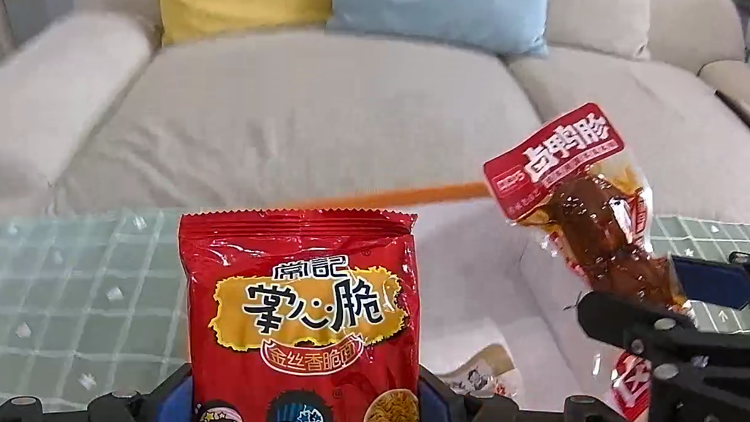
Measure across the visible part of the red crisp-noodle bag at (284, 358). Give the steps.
Real span ≈ 6.7 cm
Opposite edges: (191, 362), (416, 354)
Span in the image = √((416 − 191)² + (362 − 354)²) = 225 px
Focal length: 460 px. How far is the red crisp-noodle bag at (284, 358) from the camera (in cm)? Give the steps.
Depth = focal length × real span / span in the image = 460 × 6.7 / 225 = 13.7 cm
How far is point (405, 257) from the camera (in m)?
0.150
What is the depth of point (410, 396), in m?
0.129
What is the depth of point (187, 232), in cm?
15.1
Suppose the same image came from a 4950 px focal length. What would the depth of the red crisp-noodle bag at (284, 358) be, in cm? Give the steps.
Depth = focal length × real span / span in the image = 4950 × 6.7 / 225 = 147.4 cm
